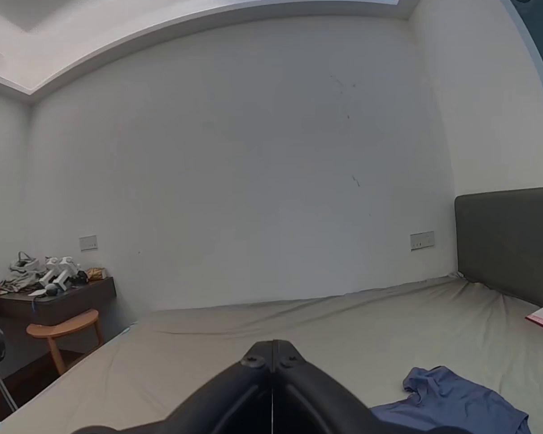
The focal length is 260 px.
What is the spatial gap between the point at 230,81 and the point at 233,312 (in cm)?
137.7

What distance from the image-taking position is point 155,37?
1395 millimetres

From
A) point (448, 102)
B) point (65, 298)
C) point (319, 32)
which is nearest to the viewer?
point (65, 298)

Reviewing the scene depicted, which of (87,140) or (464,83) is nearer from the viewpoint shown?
(464,83)

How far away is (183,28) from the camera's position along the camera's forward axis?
54.33 inches

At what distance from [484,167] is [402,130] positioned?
0.546 m

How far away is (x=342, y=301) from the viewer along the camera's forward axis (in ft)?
4.209

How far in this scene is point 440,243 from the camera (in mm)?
1368

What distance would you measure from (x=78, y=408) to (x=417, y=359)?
1103mm

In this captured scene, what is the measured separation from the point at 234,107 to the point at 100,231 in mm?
1207

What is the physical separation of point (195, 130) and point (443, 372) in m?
1.633

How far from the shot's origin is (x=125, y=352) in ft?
2.968

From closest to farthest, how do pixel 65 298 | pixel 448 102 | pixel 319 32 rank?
pixel 65 298, pixel 448 102, pixel 319 32

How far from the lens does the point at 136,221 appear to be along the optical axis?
58.11 inches

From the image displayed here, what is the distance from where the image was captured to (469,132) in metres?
1.133

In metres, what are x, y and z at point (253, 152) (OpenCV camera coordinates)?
(-0.102, -0.374, 1.436)

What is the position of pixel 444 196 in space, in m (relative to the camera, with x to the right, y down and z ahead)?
(1.086, -0.143, 1.367)

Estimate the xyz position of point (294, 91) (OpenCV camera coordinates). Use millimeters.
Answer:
(138, -760, 1424)

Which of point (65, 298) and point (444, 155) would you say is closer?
point (65, 298)

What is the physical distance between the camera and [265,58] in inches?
56.39

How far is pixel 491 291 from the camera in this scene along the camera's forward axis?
0.954 meters

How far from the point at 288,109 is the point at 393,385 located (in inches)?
56.24
